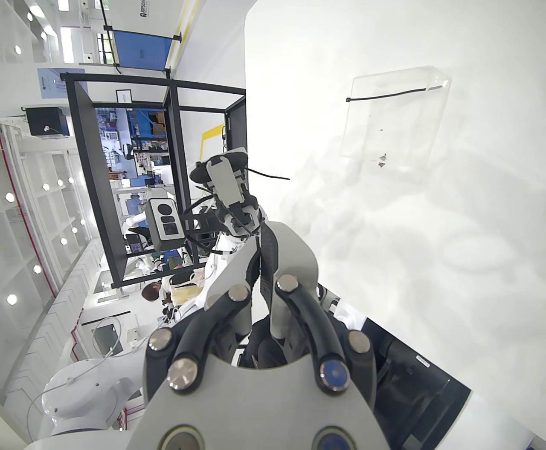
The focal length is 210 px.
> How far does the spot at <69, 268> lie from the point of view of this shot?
I'd say 4.06 metres.
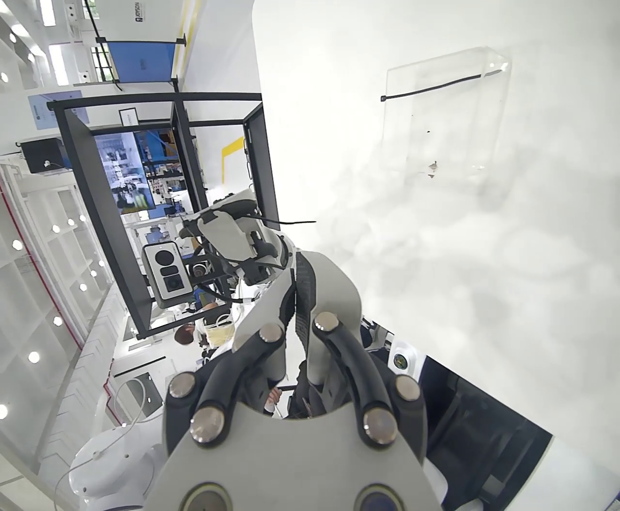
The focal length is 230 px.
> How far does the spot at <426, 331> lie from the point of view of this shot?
I'd say 0.31 metres.
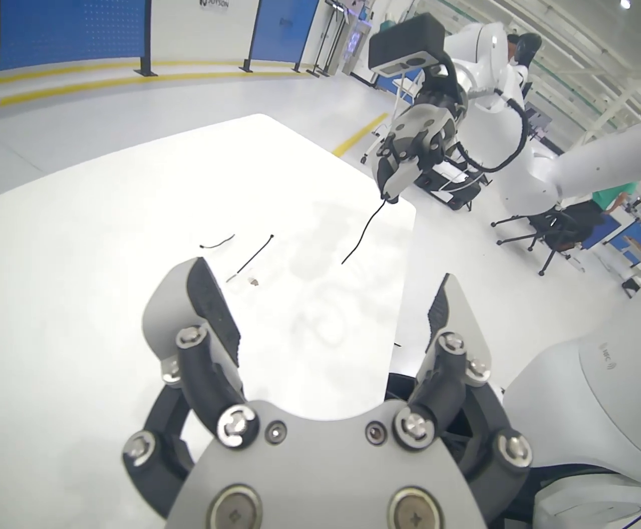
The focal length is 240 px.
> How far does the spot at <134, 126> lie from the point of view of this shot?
I'd say 1.41 metres.
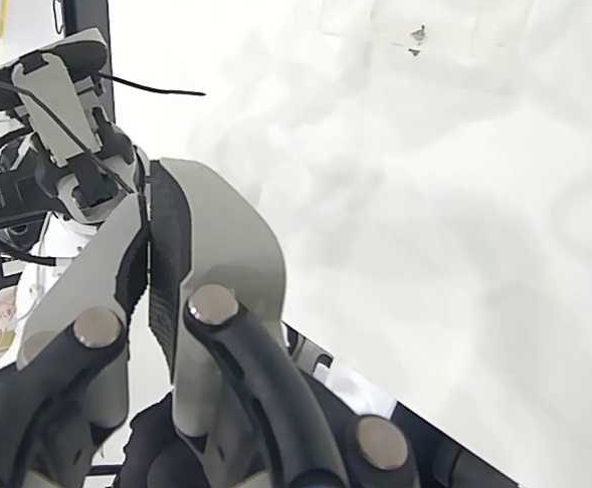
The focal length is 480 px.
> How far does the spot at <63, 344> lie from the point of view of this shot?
I'd say 0.08 metres.
